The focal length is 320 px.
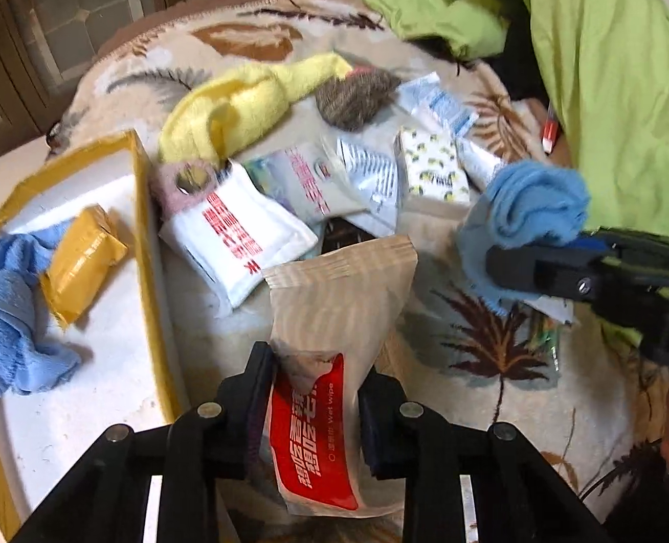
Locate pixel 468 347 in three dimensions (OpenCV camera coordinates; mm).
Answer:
(92, 51, 197)

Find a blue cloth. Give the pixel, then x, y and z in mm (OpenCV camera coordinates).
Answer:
(534, 210), at (66, -20, 88)

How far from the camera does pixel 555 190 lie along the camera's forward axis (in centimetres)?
8.5

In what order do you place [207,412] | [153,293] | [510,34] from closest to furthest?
[207,412] → [153,293] → [510,34]

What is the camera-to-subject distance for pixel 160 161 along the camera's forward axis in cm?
20.9

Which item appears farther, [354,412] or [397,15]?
[397,15]

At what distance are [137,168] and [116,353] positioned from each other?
118mm

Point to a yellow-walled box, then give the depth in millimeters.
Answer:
(145,230), 151 millimeters

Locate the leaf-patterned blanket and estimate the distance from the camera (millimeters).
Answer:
[493, 383], 190 millimeters

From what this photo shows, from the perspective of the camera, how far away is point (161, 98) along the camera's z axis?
248 millimetres

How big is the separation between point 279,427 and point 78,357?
5.70 inches

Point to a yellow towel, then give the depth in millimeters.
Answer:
[232, 118], 202 millimeters

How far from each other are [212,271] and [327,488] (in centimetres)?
13.1

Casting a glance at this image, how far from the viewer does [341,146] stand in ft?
0.687

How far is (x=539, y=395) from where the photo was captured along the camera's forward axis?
0.188m

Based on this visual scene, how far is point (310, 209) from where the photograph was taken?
18.6 cm

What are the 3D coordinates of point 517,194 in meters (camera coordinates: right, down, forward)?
(0.062, -0.025, 0.091)

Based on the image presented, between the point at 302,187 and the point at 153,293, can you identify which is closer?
the point at 153,293

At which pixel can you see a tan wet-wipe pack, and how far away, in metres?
(339,348), 0.097 metres

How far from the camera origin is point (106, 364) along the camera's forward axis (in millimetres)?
152

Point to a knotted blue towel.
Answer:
(12,312)

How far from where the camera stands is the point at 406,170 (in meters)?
0.222

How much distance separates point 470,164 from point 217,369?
0.819ft
